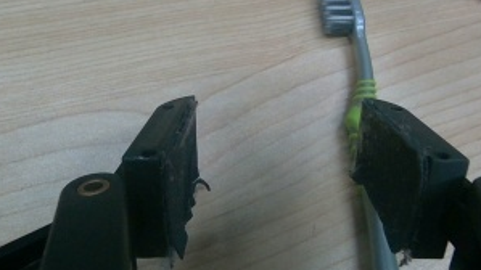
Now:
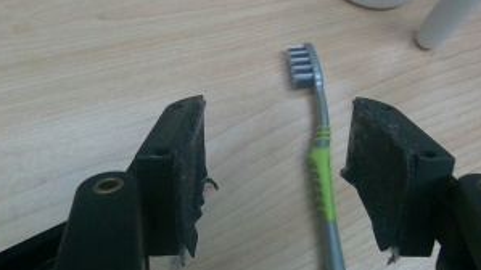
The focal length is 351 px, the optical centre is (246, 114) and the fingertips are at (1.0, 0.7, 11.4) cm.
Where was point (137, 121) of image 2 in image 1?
[123, 64]
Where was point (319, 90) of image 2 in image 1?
[360, 37]
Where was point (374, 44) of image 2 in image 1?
out of view
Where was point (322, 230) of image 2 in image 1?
[364, 215]
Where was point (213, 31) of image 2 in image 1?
out of view
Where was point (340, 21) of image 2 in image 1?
out of view
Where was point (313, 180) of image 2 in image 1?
[352, 149]
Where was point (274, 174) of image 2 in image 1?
[299, 140]
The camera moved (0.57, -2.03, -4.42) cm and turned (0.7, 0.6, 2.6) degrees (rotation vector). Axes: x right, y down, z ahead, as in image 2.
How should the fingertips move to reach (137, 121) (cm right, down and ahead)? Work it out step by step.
Match in image 1: (123, 64)
Lens distortion: small
Corrected for the turn = (123, 64) rotated by (-0.7, -0.6, -2.6) degrees = (117, 74)
Disparity in y = 74 − 121 = -47 px
Pixels from centre = 74 − 114 = -40 px
Depth = (focal length × move down − pixels from centre × move ahead) ÷ disparity = (351 × (-2.03) − (-40) × (-4.42)) ÷ (-47) = (-712.53 − 176.8) ÷ (-47) = -889.33 ÷ (-47) = 18.9 cm
Right of the camera = (x − centre x) × depth ÷ focal length = (137 − 246) × 18.9 ÷ 351 = -5.9 cm
Down from the camera = (y − centre y) × depth ÷ focal length = (121 − 114) × 18.9 ÷ 351 = 0.4 cm
From the fingertips = (right, down, depth) − fingertips = (-5.9, 0.4, 18.9) − (1.0, 0.7, 11.4) = (-6.9, -0.3, 7.5) cm
If I closed now, would that point be between the fingertips? no
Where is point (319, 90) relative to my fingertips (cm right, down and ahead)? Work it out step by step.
Match in image 1: (360, 37)
Lens distortion: small
Corrected for the turn = (360, 37) rotated by (-0.7, -0.6, -2.6) degrees = (352, 37)
Disparity in y = 37 − 90 = -53 px
Pixels from centre = 37 − 114 = -77 px
Depth = (focal length × move down − pixels from centre × move ahead) ÷ disparity = (351 × (-2.03) − (-77) × (-4.42)) ÷ (-53) = (-712.53 − 340.34) ÷ (-53) = -1052.87 ÷ (-53) = 19.9 cm
Right of the camera = (x − centre x) × depth ÷ focal length = (319 − 246) × 19.9 ÷ 351 = 4.1 cm
Down from the camera = (y − centre y) × depth ÷ focal length = (90 − 114) × 19.9 ÷ 351 = -1.4 cm
From the fingertips = (right, down, depth) − fingertips = (4.1, -1.4, 19.9) − (1.0, 0.7, 11.4) = (3.1, -2.1, 8.5) cm
If I closed now, would that point be between the fingertips? no
